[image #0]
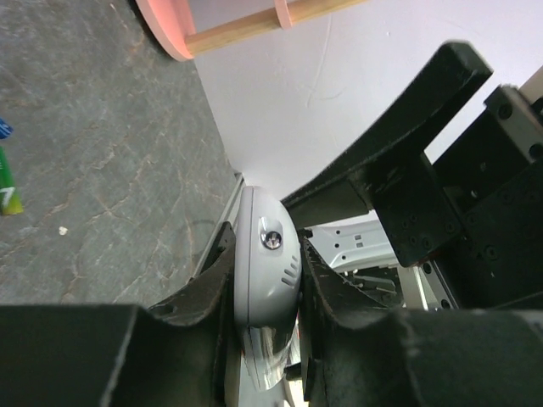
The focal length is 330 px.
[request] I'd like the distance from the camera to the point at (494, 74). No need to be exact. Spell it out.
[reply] six hundred forty-four millimetres
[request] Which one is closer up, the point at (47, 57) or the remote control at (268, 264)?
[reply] the remote control at (268, 264)
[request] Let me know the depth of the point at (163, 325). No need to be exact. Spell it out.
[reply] forty-one millimetres
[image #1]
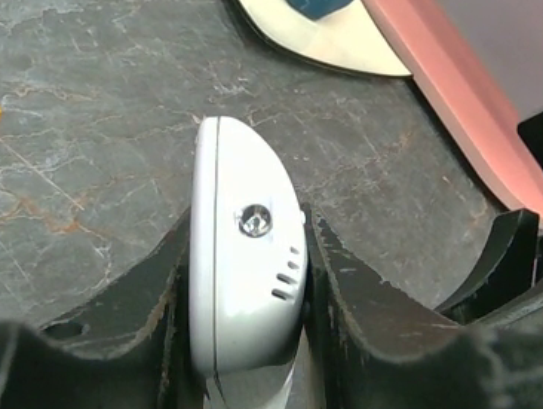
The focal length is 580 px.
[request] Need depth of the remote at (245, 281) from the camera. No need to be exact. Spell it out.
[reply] ninety-one millimetres
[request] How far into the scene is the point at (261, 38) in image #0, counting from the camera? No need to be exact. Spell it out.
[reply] six hundred twenty-nine millimetres
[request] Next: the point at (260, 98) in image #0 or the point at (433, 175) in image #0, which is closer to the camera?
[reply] the point at (433, 175) in image #0
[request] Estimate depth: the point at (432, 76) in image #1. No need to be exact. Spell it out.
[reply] six hundred fourteen millimetres
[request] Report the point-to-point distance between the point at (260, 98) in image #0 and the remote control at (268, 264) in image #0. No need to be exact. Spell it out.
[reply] six hundred forty millimetres
